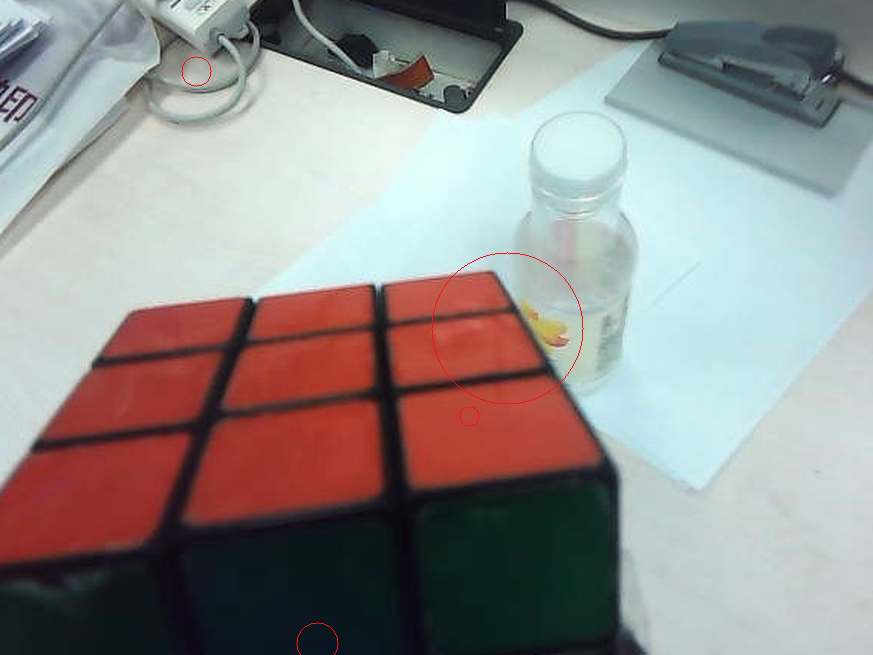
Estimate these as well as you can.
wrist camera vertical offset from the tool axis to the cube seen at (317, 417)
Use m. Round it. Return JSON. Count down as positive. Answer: {"down_m": -0.03}
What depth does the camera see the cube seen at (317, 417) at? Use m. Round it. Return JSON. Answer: {"estimate_m": 0.08}
